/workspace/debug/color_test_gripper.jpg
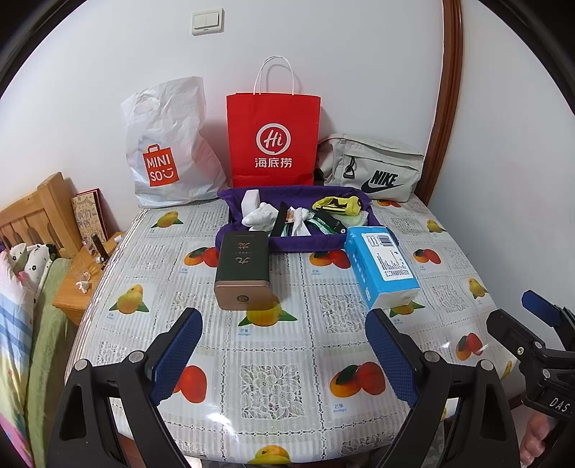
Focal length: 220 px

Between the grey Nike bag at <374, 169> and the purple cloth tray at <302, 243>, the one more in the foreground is the purple cloth tray.
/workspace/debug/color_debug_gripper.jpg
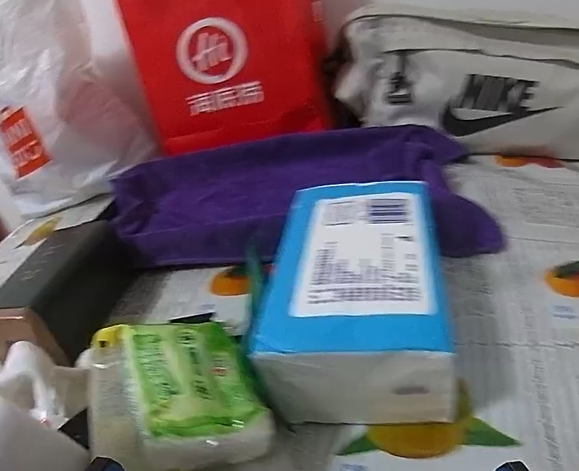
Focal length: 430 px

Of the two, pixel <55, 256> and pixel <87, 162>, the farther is pixel <87, 162>.
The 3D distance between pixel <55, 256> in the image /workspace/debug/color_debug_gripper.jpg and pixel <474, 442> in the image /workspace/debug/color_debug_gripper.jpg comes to 31.3cm.
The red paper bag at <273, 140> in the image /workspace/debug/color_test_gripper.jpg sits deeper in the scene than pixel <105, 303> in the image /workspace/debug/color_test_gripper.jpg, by 20.1cm.
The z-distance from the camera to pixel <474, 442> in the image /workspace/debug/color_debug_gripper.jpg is 17.5cm.
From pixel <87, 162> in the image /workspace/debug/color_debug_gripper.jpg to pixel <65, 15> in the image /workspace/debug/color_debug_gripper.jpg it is 21.0cm.
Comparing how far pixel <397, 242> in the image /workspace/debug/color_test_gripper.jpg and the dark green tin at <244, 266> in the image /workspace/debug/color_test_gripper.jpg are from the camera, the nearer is the dark green tin at <244, 266> in the image /workspace/debug/color_test_gripper.jpg.
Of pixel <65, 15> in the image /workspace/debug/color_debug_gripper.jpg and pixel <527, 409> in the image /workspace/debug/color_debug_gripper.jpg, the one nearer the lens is pixel <527, 409> in the image /workspace/debug/color_debug_gripper.jpg.
